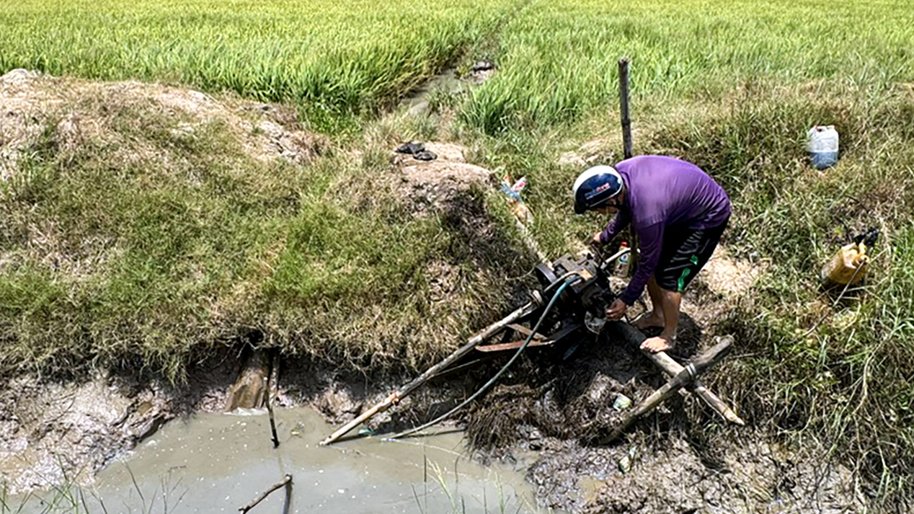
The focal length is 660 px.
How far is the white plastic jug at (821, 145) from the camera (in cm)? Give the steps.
Edges: (823, 125), (823, 169)
True span ≈ 31.0 cm
Span in the image = 169 - 125 = 44 px
Depth = focal length · true span / span in the image = 660 · 31.0 / 44 = 465.0 cm
